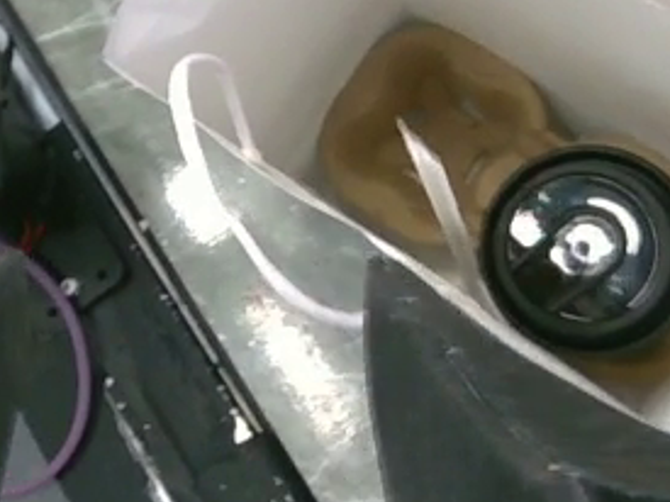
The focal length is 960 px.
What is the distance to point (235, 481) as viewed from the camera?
1.821 feet

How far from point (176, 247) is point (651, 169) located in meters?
0.291

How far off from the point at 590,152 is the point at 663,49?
0.073m

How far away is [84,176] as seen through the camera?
600mm

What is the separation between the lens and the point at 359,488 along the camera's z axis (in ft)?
1.775

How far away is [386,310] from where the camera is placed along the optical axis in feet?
0.435

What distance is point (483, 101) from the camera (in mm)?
511

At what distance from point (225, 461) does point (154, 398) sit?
0.057 meters

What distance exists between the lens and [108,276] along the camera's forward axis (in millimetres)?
585

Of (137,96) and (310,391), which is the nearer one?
(310,391)

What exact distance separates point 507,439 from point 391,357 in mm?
45

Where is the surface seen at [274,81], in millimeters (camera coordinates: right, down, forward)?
(-27, -74, 416)

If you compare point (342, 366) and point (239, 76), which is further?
point (342, 366)

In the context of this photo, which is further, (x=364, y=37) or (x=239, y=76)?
(x=364, y=37)

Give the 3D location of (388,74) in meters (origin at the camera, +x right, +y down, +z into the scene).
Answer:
(0.028, -0.096, 0.522)

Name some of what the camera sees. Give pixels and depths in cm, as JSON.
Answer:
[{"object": "cardboard carrier", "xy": [425, 74], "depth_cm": 52.6}, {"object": "takeout coffee", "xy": [588, 247], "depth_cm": 40.4}]

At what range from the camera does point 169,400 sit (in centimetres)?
57.1

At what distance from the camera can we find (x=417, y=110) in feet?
1.743
